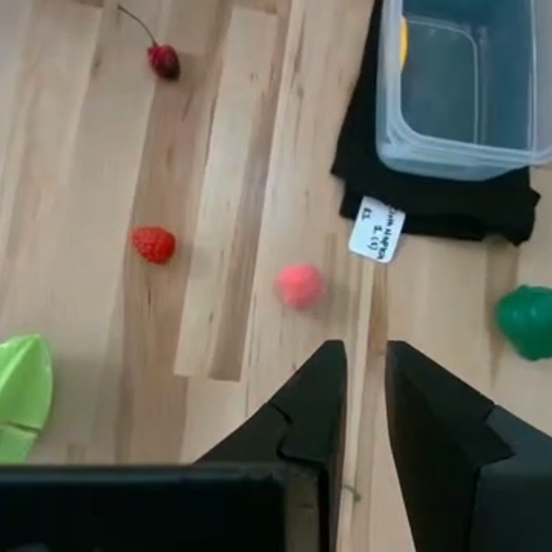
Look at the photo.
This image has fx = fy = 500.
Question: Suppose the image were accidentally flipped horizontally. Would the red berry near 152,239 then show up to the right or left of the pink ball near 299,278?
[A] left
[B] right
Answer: [B]

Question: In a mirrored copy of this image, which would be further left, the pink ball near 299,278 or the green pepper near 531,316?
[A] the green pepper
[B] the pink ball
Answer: [A]

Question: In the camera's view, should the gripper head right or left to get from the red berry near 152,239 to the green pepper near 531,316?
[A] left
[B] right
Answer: [B]

